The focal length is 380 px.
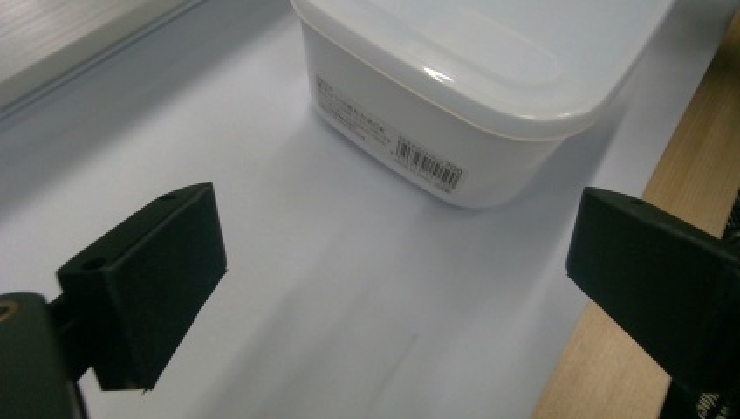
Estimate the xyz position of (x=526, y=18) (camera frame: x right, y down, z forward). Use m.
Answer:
(0.049, -0.060, 0.118)

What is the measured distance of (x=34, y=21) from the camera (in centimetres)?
17.1

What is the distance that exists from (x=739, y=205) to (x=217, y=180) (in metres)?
0.239

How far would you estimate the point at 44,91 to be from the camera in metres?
0.168

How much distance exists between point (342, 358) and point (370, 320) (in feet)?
0.053

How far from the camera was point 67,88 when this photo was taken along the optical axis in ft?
0.569

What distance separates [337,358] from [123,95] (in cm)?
15.4

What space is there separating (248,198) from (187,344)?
5.9 cm

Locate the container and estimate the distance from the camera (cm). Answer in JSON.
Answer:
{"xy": [472, 79], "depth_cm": 10.3}

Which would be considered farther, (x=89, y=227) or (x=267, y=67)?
(x=267, y=67)

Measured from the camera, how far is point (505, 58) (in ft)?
0.356

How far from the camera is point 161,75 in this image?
0.596ft

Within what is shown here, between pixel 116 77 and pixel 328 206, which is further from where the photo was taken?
pixel 116 77

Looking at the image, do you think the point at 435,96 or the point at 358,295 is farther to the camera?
the point at 358,295

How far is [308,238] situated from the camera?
5.85 inches

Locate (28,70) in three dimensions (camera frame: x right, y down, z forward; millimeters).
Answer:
(-144, -59, 159)

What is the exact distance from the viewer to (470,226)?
0.513 ft

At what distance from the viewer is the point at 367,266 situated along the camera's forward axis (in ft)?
0.476
